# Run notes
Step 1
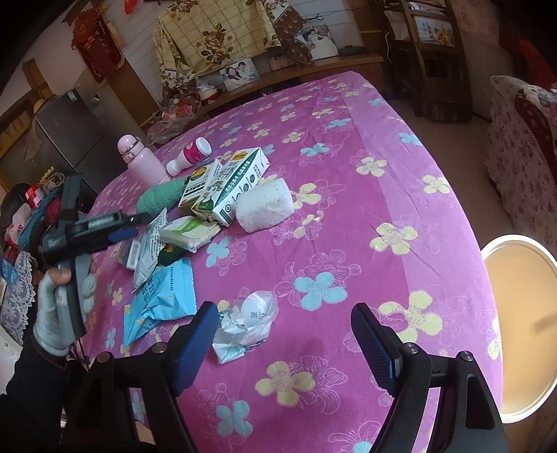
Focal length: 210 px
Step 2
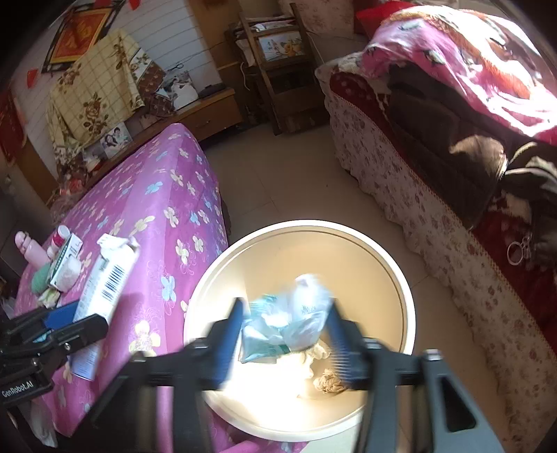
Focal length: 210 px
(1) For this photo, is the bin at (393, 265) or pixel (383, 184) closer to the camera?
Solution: The bin at (393, 265), by the look of it.
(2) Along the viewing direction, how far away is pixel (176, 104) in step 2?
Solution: Estimated at 120.6 centimeters.
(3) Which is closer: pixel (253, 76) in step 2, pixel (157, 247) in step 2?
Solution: Pixel (157, 247) in step 2 is nearer.
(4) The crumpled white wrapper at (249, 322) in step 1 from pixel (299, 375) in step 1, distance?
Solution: Estimated: 5.6 centimeters.
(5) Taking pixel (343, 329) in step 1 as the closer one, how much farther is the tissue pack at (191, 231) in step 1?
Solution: About 9.7 centimeters further away.
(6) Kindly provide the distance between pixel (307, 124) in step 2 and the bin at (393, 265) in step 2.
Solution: About 127.6 centimeters apart.
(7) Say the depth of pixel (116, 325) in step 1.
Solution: Roughly 24.7 centimeters from the viewpoint.
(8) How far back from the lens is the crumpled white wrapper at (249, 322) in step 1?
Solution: 15.1 centimeters.
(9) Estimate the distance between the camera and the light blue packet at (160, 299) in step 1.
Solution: 19.4 centimeters.
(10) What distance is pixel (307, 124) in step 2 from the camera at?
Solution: Estimated at 121.0 centimeters.
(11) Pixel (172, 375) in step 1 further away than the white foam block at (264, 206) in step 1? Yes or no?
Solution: no
